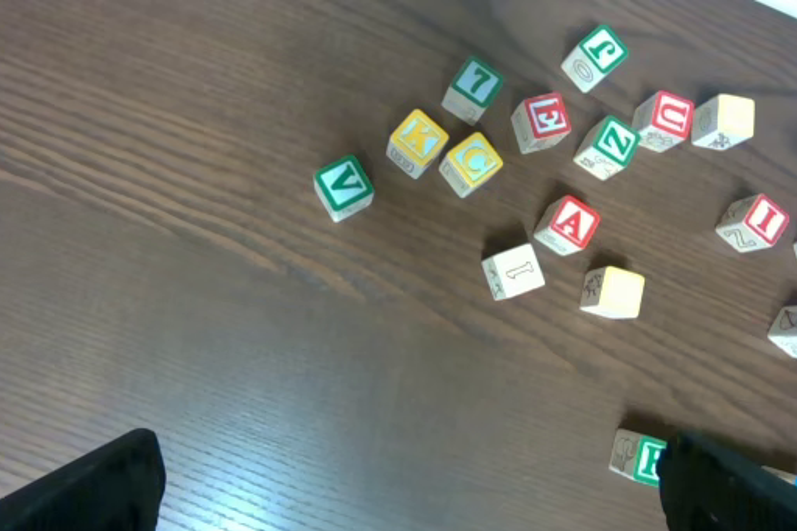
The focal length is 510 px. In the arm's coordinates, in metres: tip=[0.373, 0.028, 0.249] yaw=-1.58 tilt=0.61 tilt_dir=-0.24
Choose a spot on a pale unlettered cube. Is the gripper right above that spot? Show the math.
Pale unlettered cube: at (614, 291)
Where the gripper would land: (344, 379)
Error right in the picture ≈ 0.182 m
Error up in the picture ≈ 0.062 m
Picture right, in the arm's axes = (cos(yaw), sin(yaw)) = (cos(-1.58), sin(-1.58)) = (-0.009, -1.000)
Picture up, in the arm's axes = (-sin(yaw), cos(yaw)) = (1.000, -0.009)
Move = error right * picture right + error up * picture up = 0.182 * (-0.009, -1.000) + 0.062 * (1.000, -0.009) = (0.060, -0.183) m
Target = tip + move = (0.373, 0.028) + (0.060, -0.183) = (0.433, -0.155) m
Length of the move = sqrt(0.060^2 + (-0.183)^2) = 0.193 m
Lined up (within 0.02 m)? 0.193 >= 0.02, so no
